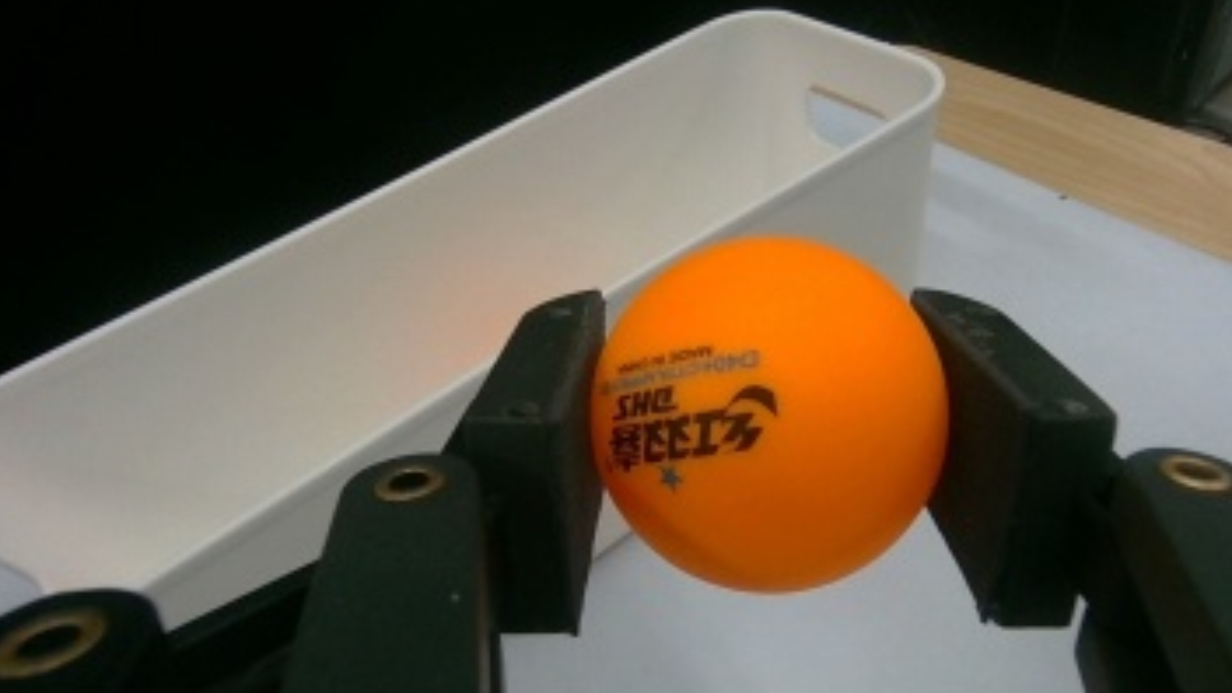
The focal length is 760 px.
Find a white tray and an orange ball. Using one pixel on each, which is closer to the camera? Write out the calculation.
White tray: at (166, 449), depth: about 22.4 cm
Orange ball: at (771, 407), depth: about 7.7 cm
Comparison: 7.7 < 22.4
Closer: orange ball
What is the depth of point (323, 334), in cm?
23.7
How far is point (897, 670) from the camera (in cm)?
20.1
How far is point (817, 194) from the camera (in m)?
0.20
